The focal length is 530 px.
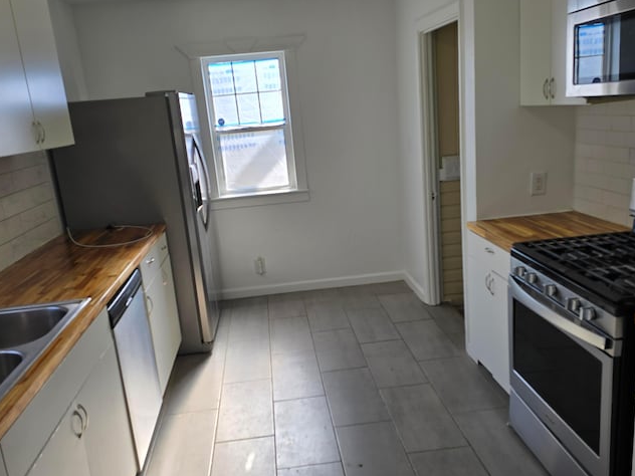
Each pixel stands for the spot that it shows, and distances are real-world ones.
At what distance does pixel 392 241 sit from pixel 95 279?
2.85 m

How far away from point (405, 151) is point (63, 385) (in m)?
3.24

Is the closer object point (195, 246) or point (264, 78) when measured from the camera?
point (195, 246)

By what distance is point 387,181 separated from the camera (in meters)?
4.51

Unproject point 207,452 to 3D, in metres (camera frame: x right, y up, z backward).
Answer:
(-0.53, -1.04, -2.55)

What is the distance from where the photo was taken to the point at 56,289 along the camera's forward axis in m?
2.22

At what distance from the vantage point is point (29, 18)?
234 cm

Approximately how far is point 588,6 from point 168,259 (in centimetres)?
263

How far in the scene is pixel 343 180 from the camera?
446 centimetres

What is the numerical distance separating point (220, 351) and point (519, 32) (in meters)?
2.66

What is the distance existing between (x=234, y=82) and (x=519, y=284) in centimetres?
290

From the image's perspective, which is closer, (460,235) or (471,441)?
(471,441)

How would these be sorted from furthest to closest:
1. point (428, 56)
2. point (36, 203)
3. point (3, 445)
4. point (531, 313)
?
1. point (428, 56)
2. point (36, 203)
3. point (531, 313)
4. point (3, 445)

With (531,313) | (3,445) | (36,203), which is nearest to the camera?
(3,445)

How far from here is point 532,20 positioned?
2.62 metres

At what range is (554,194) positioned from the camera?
2.96 meters

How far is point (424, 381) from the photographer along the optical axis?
119 inches

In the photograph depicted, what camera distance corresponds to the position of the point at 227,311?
4.32m

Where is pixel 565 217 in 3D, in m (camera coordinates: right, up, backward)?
(1.34, 0.11, -2.86)

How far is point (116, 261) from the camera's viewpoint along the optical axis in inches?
101

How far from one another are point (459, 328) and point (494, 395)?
844 millimetres

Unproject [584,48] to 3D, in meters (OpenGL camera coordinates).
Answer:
(1.08, 0.76, -2.13)
